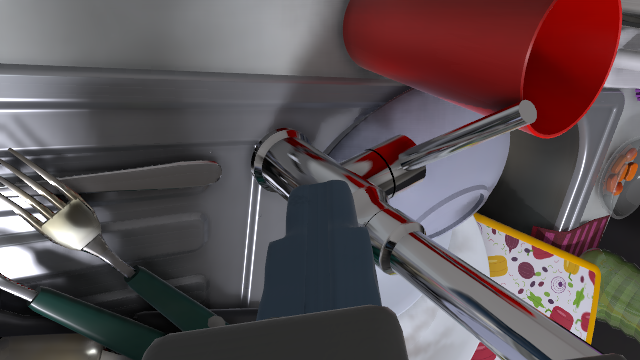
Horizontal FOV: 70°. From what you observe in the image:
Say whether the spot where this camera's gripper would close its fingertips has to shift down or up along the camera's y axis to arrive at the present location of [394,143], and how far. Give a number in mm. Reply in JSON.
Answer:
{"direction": "up", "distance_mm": 33}

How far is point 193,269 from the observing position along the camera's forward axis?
11.46 inches

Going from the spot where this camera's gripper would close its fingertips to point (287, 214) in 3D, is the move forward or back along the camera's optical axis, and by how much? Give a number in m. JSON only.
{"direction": "back", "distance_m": 0.020}

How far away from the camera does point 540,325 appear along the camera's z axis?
0.15 m

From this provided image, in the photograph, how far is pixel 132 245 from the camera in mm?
260

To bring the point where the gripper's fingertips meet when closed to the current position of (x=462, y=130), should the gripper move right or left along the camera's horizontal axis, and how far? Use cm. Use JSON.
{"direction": "right", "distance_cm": 6.1}

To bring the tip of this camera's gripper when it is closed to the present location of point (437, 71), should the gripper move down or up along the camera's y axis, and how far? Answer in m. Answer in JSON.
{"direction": "up", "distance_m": 0.064}

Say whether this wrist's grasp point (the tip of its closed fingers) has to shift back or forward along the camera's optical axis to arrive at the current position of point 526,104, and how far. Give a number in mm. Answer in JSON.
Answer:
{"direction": "forward", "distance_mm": 21}

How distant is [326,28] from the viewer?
27.3cm

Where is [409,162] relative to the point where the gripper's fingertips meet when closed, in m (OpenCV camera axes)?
(0.045, -0.022, 0.083)

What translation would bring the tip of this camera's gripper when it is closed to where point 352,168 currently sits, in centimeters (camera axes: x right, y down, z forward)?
(1.5, -1.9, 8.3)

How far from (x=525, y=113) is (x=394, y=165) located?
8.1cm

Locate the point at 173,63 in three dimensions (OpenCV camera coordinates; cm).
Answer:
(-7.4, -5.9, 23.3)

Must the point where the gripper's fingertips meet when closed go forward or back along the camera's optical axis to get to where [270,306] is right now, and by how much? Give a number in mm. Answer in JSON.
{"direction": "back", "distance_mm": 55}

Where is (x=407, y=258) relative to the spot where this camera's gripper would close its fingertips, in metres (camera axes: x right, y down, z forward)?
(0.034, 0.019, 0.031)

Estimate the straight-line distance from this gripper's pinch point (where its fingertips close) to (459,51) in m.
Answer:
0.10

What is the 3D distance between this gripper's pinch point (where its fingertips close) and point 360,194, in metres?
0.06

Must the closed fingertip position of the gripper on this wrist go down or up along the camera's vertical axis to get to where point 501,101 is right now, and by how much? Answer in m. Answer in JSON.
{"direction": "up", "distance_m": 0.045}
